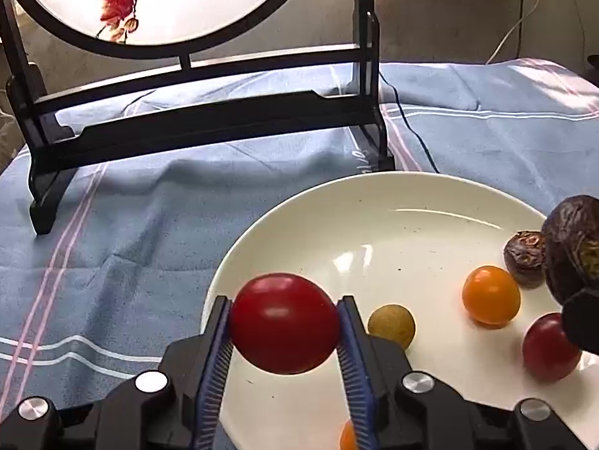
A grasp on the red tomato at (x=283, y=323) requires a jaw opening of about 31 millimeters.
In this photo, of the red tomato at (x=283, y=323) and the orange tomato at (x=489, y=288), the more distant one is the orange tomato.
